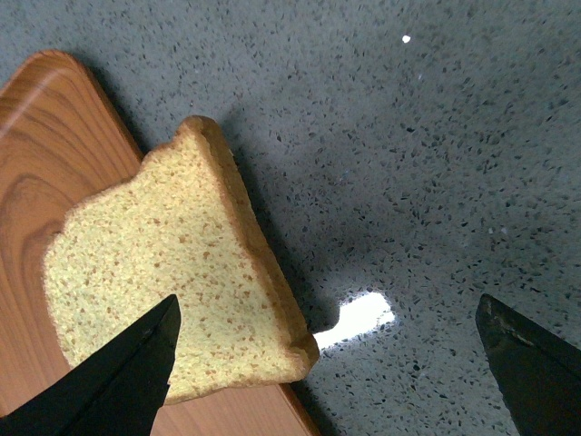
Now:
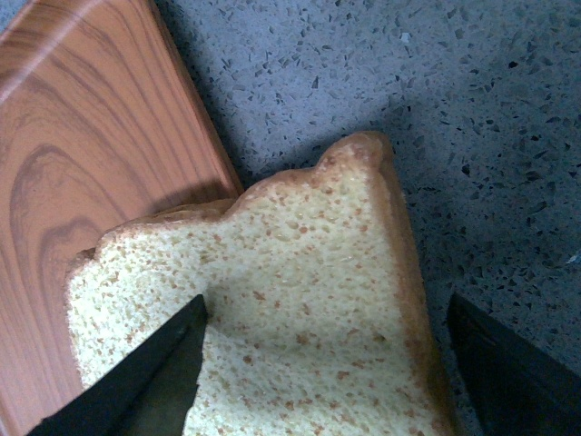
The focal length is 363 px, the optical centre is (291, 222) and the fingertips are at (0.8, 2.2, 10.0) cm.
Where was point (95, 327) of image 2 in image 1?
[64, 284]
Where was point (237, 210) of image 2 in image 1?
[138, 172]
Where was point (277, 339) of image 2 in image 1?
[169, 245]
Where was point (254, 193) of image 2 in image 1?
[145, 160]
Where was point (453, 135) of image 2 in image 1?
[268, 120]
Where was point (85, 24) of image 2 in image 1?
[48, 89]
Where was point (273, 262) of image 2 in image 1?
[160, 197]
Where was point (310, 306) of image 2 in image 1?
[183, 217]
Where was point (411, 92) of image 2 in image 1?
[243, 99]
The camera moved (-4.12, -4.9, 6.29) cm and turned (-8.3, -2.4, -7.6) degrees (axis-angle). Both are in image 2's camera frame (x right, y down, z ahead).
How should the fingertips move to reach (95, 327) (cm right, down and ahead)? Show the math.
In image 1: (64, 284)
Lens distortion: small
Corrected for the turn = (64, 284) rotated by (8.3, 2.4, 7.6) degrees = (84, 202)
Disparity in y = 202 - 327 = -125 px
Pixels from centre = 202 - 222 = -20 px
Depth = (focal length · move down - pixels from centre · move ahead) / disparity = (363 · (-4.9) - (-20) · 6.29) / (-125) = (-1778.7 - (-125.8)) / (-125) = -1652.9 / (-125) = 13.2 cm
Right of the camera = (x - centre x) · depth / focal length = (95 - 291) · 13.2 / 363 = -7.1 cm
Down from the camera = (y - centre y) · depth / focal length = (327 - 222) · 13.2 / 363 = 3.8 cm
From the fingertips = (right, down, depth) - fingertips = (-7.1, 3.8, 13.2) - (0.8, 2.2, 10.0) = (-7.9, 1.6, 3.2) cm
Would closing now pinch that exact spot? no
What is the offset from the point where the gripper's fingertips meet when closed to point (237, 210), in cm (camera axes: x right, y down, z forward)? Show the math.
In image 1: (138, 172)
Lens distortion: small
Corrected for the turn = (138, 172) rotated by (8.3, 2.4, 7.6) degrees = (162, 99)
Disparity in y = 99 - 210 = -111 px
Pixels from centre = 99 - 222 = -123 px
Depth = (focal length · move down - pixels from centre · move ahead) / disparity = (363 · (-4.9) - (-123) · 6.29) / (-111) = (-1778.7 - (-773.67)) / (-111) = -1005.03 / (-111) = 9.1 cm
Right of the camera = (x - centre x) · depth / focal length = (237 - 291) · 9.1 / 363 = -1.4 cm
Down from the camera = (y - centre y) · depth / focal length = (210 - 222) · 9.1 / 363 = -0.3 cm
From the fingertips = (right, down, depth) - fingertips = (-1.4, -0.3, 9.1) - (0.8, 2.2, 10.0) = (-2.2, -2.5, -0.9) cm
Would closing now pinch that exact spot? no
